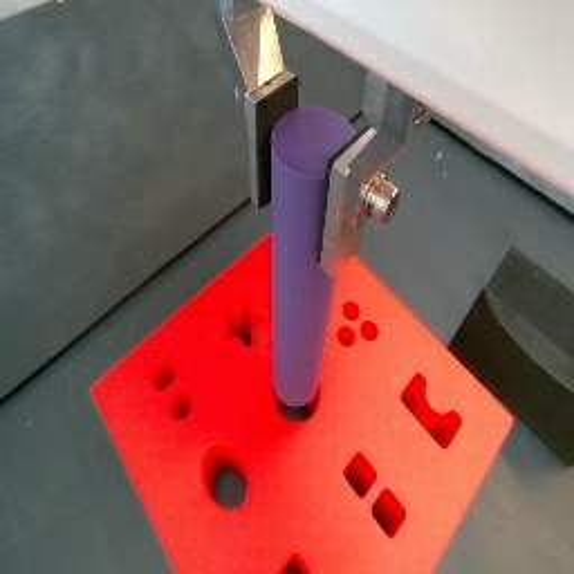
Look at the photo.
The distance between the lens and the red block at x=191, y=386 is 26.8 cm.
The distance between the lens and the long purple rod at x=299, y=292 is 16.1 cm.
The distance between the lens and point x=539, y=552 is 26.6 cm.
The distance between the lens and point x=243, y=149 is 41.5 cm.
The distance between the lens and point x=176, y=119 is 37.3 cm.
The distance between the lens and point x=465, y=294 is 37.5 cm.
